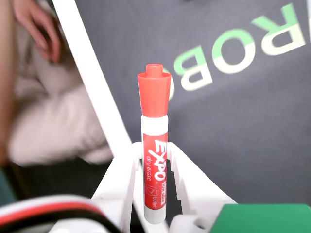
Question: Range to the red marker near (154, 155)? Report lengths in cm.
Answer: It's about 10.5 cm away.

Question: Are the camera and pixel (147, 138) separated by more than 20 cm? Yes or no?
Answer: No

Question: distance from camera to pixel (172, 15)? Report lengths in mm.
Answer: Roughly 158 mm.

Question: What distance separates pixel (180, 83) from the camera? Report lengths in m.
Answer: Around 0.168 m.

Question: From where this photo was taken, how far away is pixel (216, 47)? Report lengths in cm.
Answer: 14.8 cm or so.

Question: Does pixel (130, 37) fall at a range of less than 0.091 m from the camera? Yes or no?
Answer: No

